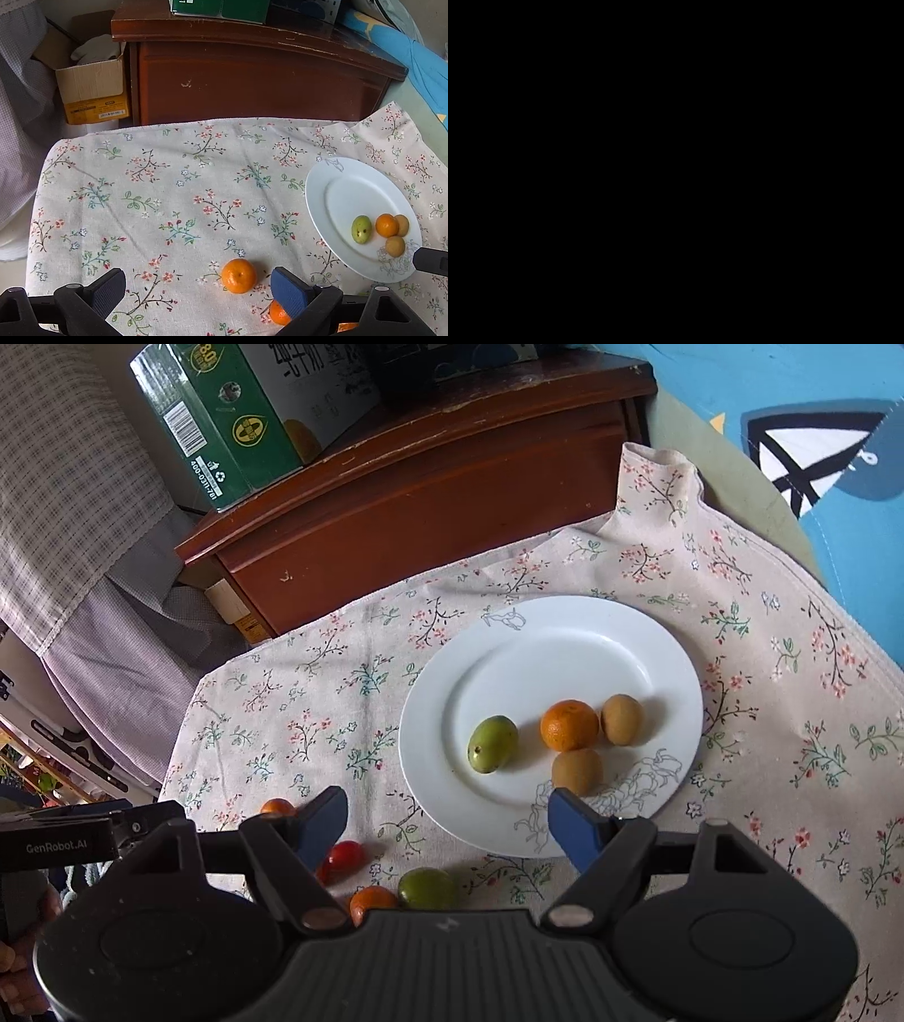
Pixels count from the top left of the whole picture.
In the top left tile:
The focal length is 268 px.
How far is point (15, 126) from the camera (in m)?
0.360
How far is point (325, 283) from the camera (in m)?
0.261
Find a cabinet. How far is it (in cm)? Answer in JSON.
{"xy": [252, 78], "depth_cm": 34.7}
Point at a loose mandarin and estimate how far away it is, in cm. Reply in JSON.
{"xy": [238, 275], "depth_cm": 23.5}
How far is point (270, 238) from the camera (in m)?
0.286
